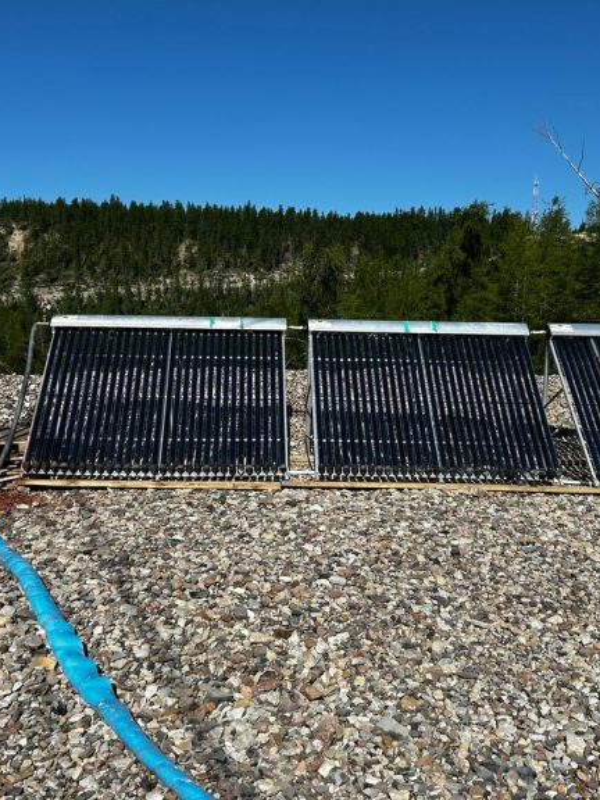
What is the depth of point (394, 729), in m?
4.48
